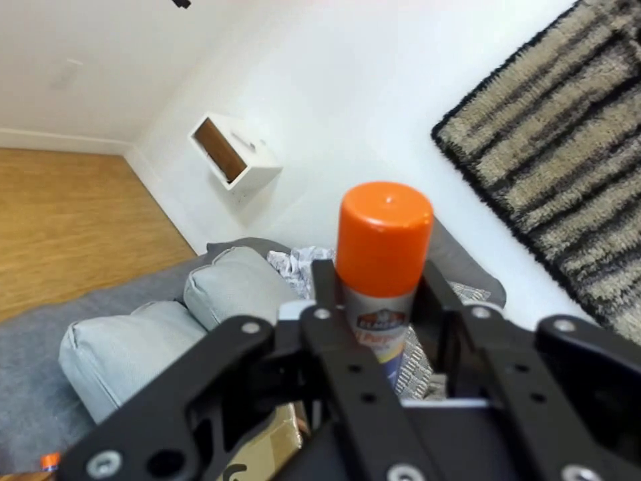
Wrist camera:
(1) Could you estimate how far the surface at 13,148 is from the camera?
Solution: 201.1cm.
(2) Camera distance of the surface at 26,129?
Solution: 200.1cm.
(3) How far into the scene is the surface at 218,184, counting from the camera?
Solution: 251.3cm.
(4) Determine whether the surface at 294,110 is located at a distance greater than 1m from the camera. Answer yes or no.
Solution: Yes.
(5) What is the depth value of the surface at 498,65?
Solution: 197.2cm.
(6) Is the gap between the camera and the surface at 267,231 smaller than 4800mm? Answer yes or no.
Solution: Yes.
